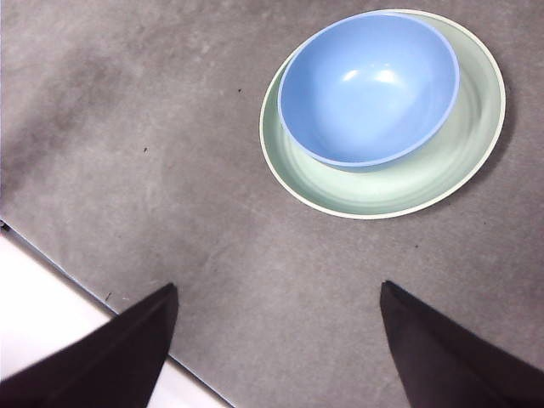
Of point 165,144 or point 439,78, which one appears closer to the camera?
point 439,78

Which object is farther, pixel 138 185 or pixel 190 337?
pixel 138 185

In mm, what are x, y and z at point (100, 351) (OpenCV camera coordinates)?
(-38, 32, 82)

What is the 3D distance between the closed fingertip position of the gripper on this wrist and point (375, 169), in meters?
0.202

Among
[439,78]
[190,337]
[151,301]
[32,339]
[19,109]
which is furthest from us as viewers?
[19,109]

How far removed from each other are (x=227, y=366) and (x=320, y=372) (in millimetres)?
77

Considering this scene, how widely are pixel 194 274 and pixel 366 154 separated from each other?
0.191 metres

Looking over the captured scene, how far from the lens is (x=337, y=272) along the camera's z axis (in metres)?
0.314

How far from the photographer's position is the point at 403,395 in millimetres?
270

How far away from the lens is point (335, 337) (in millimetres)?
297

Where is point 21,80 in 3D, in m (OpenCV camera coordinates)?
(-0.362, -0.173, 0.540)

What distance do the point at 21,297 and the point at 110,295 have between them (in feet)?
0.366

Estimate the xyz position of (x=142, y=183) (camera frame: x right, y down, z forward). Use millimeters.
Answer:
(-145, -21, 409)

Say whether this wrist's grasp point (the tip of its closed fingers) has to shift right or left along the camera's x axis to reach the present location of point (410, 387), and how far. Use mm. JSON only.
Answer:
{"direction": "right", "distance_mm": 34}

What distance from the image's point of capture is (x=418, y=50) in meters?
0.325

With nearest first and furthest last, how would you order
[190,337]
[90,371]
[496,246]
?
[90,371]
[496,246]
[190,337]

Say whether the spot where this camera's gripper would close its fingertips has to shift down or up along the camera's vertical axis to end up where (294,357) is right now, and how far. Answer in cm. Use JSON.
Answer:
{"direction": "down", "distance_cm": 9.2}

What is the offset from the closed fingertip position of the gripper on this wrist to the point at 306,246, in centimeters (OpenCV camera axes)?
(2.3, 0.8, 20.7)

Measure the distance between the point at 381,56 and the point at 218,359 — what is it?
0.305 meters

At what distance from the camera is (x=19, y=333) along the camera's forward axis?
1.270 ft

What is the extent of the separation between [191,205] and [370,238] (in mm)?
176

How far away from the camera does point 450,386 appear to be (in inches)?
3.23

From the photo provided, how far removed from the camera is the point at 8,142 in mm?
503

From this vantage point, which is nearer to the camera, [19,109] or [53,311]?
[53,311]

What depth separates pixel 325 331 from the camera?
11.84 inches

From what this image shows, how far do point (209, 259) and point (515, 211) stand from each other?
0.254 metres

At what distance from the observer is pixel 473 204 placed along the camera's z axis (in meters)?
0.299
